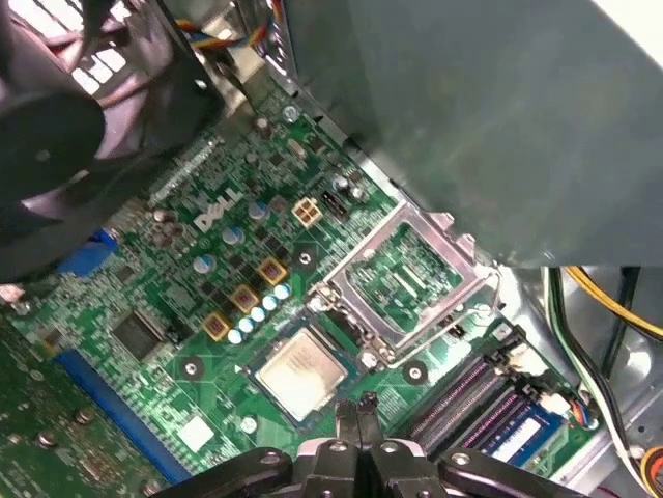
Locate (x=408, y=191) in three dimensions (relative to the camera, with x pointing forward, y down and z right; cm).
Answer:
(19.7, -3.0, 3.8)

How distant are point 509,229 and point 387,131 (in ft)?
0.191

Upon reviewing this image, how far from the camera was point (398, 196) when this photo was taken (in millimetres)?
204

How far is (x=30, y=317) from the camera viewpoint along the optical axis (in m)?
0.195

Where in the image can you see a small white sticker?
(195, 432)

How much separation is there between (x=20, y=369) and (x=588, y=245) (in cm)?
20.6

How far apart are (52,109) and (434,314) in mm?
151

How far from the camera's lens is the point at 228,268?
0.644 ft

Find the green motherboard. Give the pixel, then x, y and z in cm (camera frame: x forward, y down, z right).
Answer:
[167, 285], at (19.6, 1.5, -7.8)

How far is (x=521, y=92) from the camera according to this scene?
0.083 meters

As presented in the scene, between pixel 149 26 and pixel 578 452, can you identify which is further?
pixel 578 452

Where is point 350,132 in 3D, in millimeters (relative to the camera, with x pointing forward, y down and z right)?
(198, -59, 10)

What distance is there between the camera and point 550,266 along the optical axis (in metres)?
0.135

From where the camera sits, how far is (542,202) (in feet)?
0.358

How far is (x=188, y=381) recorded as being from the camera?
19.4cm

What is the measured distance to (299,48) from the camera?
166 millimetres

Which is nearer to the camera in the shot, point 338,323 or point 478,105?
point 478,105

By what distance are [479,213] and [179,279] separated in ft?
0.451
